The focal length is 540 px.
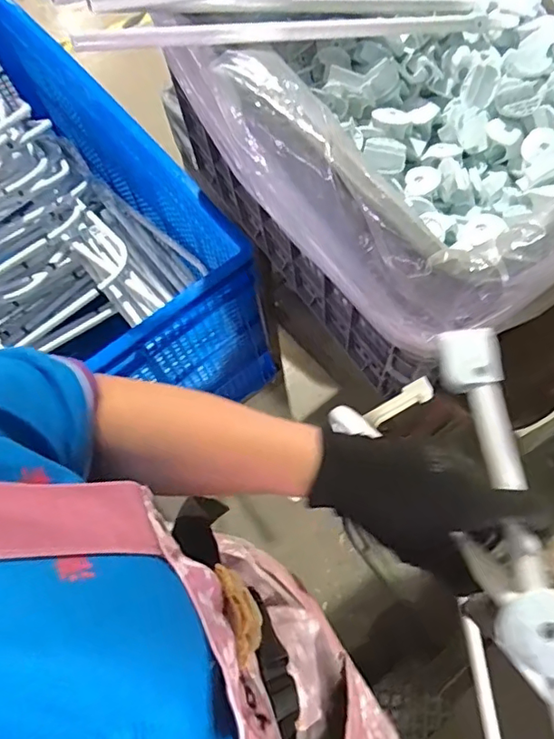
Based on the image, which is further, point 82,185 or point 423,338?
point 82,185

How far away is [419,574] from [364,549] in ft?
0.483

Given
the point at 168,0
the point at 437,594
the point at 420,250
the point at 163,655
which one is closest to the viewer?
the point at 163,655

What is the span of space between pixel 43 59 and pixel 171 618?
1420 mm

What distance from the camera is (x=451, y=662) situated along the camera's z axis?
1137 millimetres

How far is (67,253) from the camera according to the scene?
4.361 feet

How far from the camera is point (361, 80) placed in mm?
604

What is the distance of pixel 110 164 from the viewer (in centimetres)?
146.3

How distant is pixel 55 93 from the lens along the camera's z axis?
1.410 meters

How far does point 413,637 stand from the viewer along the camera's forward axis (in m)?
1.193

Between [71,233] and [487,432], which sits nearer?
[487,432]

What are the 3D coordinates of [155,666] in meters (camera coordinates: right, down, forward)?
(-0.044, 0.112, 0.213)

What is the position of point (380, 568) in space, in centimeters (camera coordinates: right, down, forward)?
(26.3, 49.4, 132.2)

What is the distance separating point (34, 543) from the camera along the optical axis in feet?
0.705

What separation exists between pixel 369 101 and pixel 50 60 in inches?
39.46

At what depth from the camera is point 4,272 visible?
1.322 m

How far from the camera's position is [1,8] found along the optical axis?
122.6 cm

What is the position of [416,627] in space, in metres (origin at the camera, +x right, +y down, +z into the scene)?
(0.322, 0.584, 1.202)

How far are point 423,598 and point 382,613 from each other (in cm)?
11.2

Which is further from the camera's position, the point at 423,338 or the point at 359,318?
the point at 359,318

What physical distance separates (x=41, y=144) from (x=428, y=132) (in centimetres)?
110.8

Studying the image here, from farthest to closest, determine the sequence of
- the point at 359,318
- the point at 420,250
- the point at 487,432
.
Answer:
the point at 359,318 > the point at 420,250 > the point at 487,432

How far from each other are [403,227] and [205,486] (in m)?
0.264
